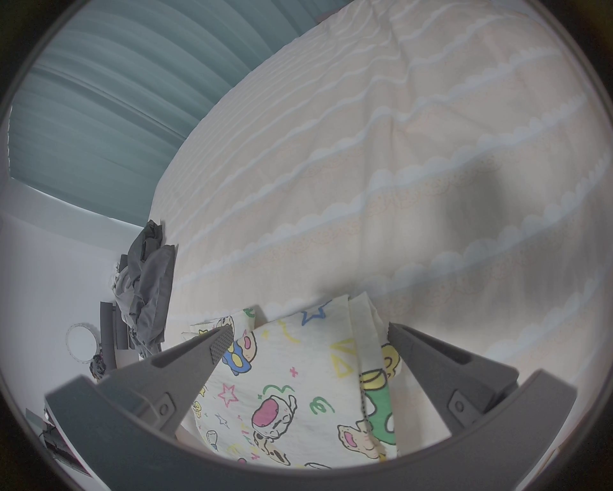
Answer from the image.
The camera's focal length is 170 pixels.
- measured depth of the spot at (x=224, y=167): 31.6cm.
- the spot at (x=359, y=252) ↔ the spot at (x=364, y=186) distance: 6.1cm.
- the spot at (x=380, y=356) → the spot at (x=318, y=345) length: 3.9cm.
- closest to lens, the spot at (x=290, y=96) or the spot at (x=359, y=252): The spot at (x=359, y=252).
- the spot at (x=166, y=173) camera distance: 91.3cm.
- the spot at (x=380, y=356) distance from viewpoint: 7.6cm.
